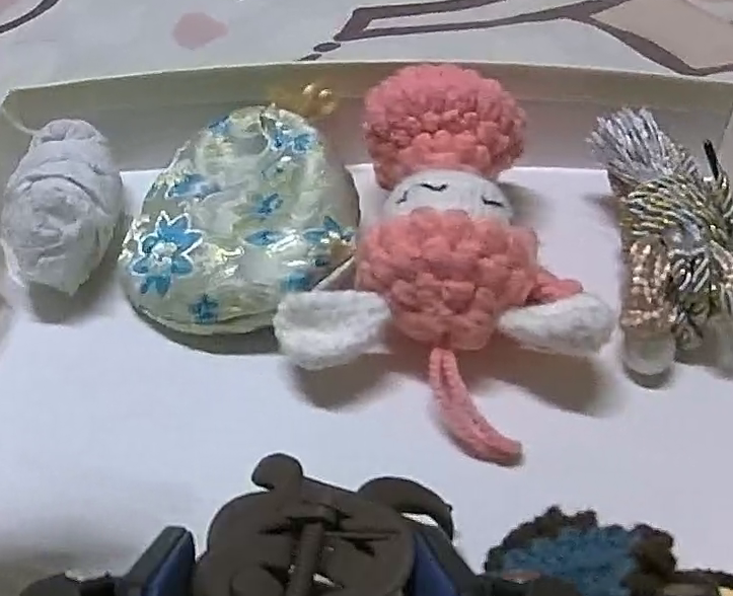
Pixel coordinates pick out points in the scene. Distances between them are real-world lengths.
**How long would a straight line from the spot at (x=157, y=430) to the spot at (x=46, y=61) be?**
Roughly 26.5 centimeters

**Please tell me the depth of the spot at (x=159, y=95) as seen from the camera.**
Roughly 29.7 centimeters

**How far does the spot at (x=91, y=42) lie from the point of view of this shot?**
Roughly 40.2 centimeters

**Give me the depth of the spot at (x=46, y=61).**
Roughly 39.2 centimeters

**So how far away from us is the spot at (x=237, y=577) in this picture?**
Roughly 12.6 centimeters

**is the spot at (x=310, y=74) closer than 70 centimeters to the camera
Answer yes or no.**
Yes

